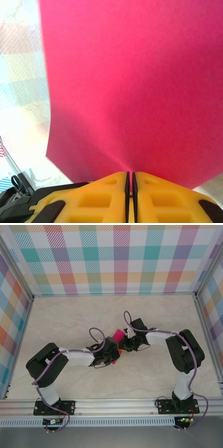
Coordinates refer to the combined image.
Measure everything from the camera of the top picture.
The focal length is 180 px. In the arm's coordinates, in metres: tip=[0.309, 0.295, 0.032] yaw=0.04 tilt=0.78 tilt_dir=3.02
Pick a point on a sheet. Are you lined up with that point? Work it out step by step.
Sheet: pixel (148, 83)
Spot straight below the gripper: (154, 164)
Offset right in the picture ≈ -0.005 m
Offset up in the picture ≈ 0.046 m
Picture right, in the arm's axes = (cos(yaw), sin(yaw)) = (cos(0.04), sin(0.04)) = (0.999, 0.040)
Picture up, in the arm's axes = (-sin(yaw), cos(yaw)) = (-0.040, 0.999)
Move = offset right × picture right + offset up × picture up = -0.005 × (0.999, 0.040) + 0.046 × (-0.040, 0.999) = (-0.007, 0.046) m
New position = tip + move = (0.309, 0.295) + (-0.007, 0.046) = (0.302, 0.341) m
Distance to move = √((-0.007)² + 0.046²) = 0.047 m
Lined up (within 0.02 m)? 0.047 ≥ 0.02, so no
